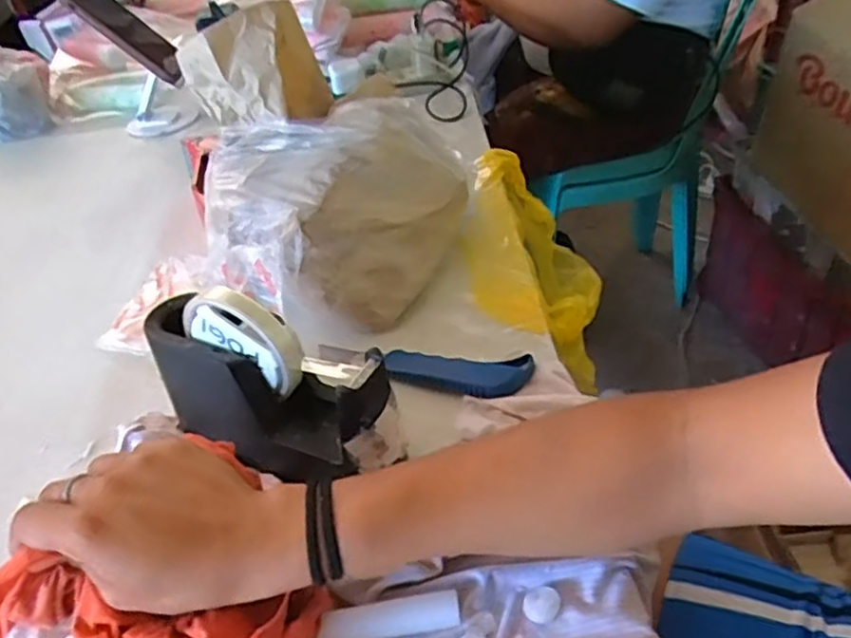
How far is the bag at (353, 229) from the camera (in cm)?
61.9
